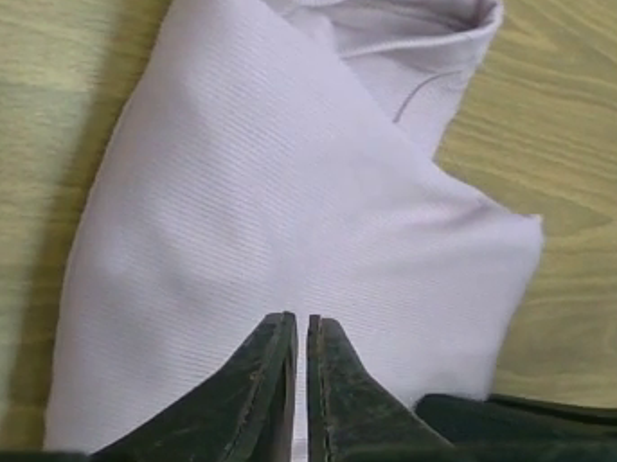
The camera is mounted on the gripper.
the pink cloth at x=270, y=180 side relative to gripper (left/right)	left
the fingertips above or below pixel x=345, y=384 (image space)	above
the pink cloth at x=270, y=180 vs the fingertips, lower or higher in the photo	higher
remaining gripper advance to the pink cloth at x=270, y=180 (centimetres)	7.0
